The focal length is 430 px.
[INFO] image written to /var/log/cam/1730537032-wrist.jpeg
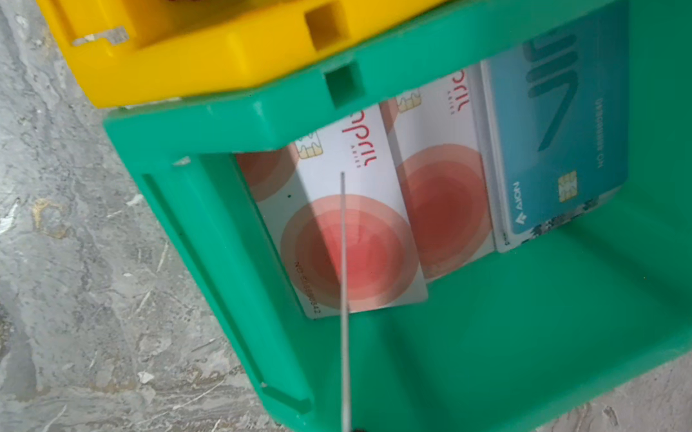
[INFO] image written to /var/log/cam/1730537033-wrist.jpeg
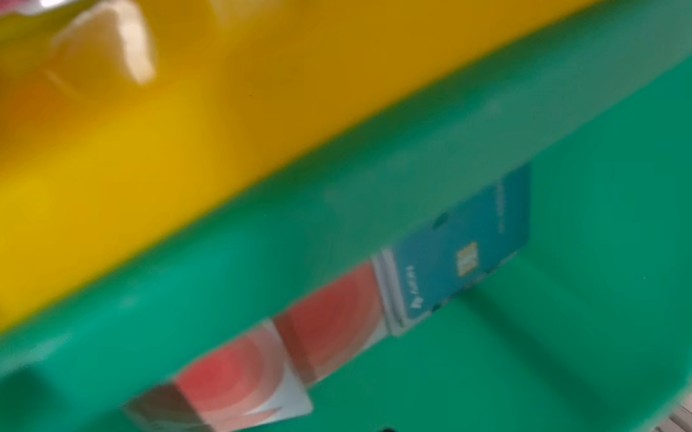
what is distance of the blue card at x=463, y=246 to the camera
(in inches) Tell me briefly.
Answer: It's roughly 5.5 in from the lens.
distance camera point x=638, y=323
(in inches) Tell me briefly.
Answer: About 5.0 in from the camera.
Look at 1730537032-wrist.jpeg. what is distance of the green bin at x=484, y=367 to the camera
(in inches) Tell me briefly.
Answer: Approximately 5.8 in.
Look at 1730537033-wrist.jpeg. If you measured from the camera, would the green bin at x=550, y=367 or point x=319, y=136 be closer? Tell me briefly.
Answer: Point x=319, y=136.
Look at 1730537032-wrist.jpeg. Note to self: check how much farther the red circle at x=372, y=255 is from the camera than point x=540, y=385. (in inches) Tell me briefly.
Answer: Roughly 1.3 in farther from the camera.
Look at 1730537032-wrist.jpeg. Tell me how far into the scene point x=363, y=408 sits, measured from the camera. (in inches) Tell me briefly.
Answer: Looks like 5.8 in.
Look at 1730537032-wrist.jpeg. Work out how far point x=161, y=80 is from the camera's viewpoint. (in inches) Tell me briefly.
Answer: I'd say 3.4 in.
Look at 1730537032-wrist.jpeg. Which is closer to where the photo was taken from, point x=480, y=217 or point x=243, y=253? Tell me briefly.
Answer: Point x=243, y=253, it seems.
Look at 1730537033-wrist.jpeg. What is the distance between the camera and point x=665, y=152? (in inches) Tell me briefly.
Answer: About 3.9 in from the camera.
